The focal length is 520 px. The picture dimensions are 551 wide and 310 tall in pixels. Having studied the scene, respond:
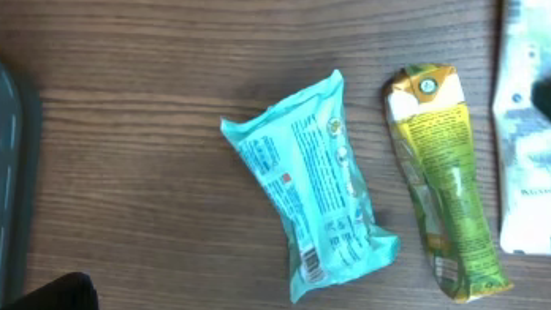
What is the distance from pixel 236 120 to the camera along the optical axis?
0.35 metres

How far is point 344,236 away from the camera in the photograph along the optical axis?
31.5 centimetres

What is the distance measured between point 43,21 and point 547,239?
0.36 metres

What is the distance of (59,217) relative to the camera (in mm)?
380

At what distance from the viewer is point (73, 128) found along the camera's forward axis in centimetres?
37.5

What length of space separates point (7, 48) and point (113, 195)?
4.91 inches

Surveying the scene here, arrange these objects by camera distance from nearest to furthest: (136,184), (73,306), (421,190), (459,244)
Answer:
(73,306)
(459,244)
(421,190)
(136,184)

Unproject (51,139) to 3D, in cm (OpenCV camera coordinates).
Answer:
(-15.0, -1.1, 37.8)

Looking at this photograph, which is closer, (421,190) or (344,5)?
(421,190)

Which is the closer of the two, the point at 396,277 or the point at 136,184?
the point at 396,277

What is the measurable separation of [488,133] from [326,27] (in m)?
0.13

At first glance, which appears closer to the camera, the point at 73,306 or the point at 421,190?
the point at 73,306

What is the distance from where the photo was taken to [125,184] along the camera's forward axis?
37.1cm

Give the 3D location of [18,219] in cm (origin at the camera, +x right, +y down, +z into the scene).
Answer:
(-16.5, 4.1, 36.8)

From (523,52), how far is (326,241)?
163 mm

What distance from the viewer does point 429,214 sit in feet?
0.99

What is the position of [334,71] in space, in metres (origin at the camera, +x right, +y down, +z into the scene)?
(0.037, -0.052, 0.317)

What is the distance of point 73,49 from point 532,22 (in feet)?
0.98

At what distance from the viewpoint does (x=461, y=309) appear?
0.34 metres

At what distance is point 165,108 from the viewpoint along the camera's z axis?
36.3 centimetres

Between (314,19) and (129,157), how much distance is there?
156mm

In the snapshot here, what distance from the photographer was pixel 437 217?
0.29 metres

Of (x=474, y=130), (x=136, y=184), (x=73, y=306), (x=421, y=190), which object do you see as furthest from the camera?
(x=136, y=184)
